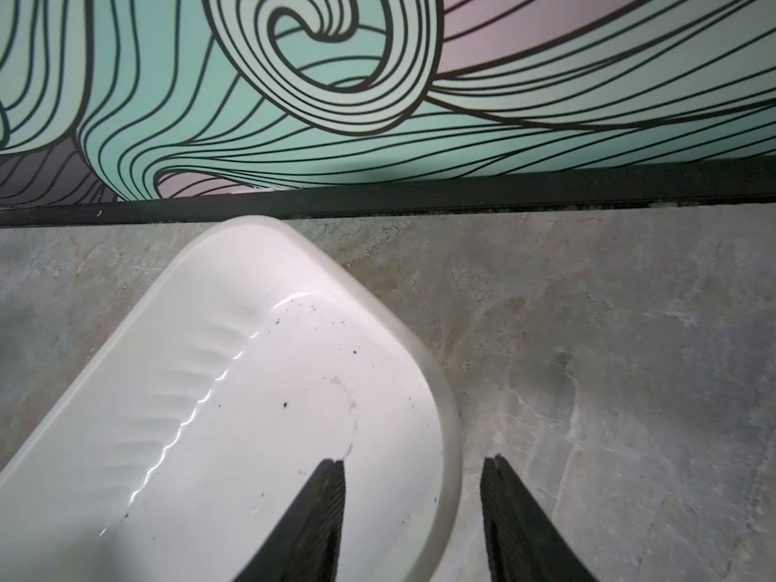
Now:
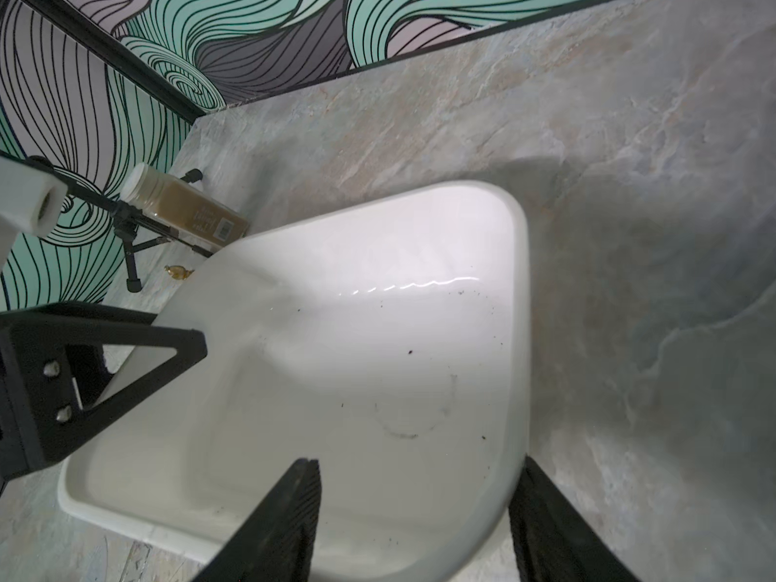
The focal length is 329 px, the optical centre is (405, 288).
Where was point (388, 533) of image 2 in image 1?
out of view
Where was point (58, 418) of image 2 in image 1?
out of view
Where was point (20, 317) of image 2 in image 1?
moved
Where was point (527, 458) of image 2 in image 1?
on the gripper
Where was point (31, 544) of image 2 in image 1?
out of view
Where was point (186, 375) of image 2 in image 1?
out of view
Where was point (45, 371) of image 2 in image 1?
out of view
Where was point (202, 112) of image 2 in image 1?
out of view
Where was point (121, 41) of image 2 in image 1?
out of view
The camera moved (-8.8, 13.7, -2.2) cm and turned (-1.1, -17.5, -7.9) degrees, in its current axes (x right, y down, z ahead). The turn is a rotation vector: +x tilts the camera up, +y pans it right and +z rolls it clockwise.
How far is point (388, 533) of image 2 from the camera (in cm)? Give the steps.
Same point in image 1: out of view, so can't triangulate
Depth ≈ 16.1 cm
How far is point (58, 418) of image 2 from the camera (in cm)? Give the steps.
Same point in image 1: out of view, so can't triangulate
Depth ≈ 15.8 cm
